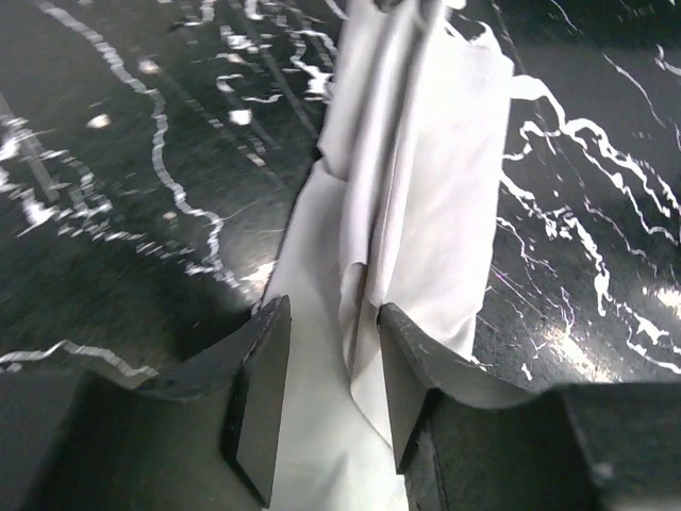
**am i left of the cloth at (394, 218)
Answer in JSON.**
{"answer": true}

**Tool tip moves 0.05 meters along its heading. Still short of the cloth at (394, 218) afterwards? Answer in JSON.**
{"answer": false}

